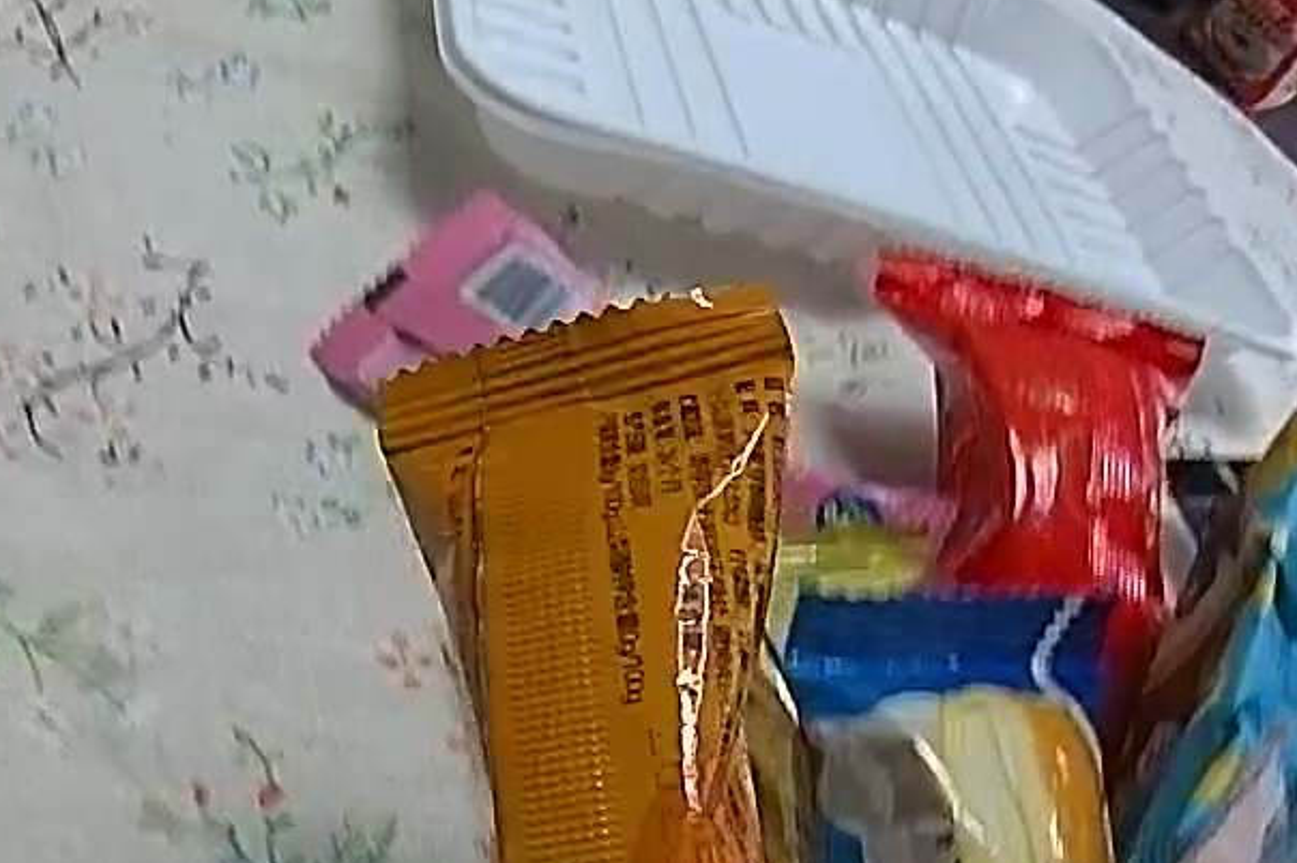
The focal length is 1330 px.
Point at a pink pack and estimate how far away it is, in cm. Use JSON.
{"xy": [458, 284], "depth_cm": 24.8}
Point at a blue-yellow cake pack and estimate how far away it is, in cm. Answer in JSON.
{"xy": [954, 799], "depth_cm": 18.5}
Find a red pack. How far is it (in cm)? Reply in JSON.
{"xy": [1053, 458], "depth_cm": 24.5}
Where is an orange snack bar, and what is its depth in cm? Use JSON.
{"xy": [621, 694], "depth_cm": 10.8}
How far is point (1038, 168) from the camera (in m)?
0.43
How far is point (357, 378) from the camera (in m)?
0.24
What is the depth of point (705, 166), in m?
0.28
